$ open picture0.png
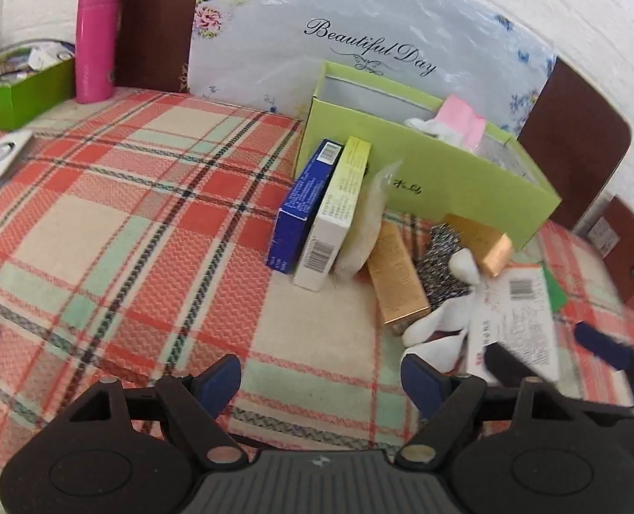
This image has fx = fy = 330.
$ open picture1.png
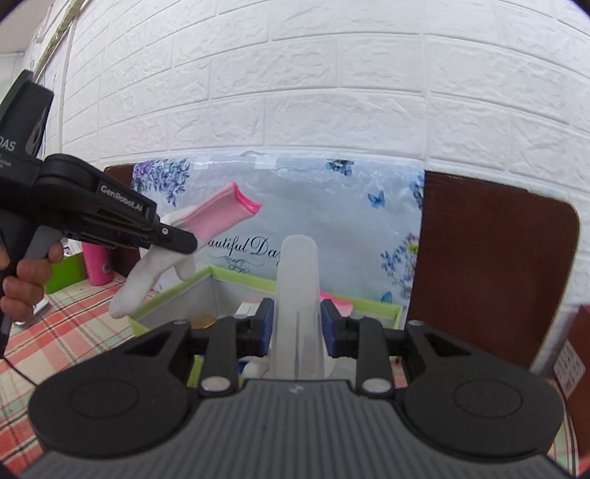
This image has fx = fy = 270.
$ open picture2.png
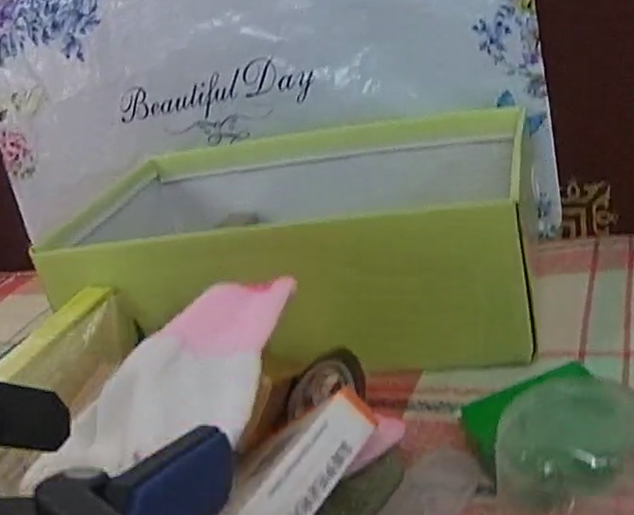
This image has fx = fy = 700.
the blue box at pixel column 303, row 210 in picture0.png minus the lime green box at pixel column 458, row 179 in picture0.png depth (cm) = -9.3
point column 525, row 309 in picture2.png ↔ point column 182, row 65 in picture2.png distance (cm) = 33.1
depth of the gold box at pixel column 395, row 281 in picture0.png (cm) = 22.0
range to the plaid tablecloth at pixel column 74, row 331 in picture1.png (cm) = 33.2
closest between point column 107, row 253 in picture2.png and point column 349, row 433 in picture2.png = point column 349, row 433 in picture2.png
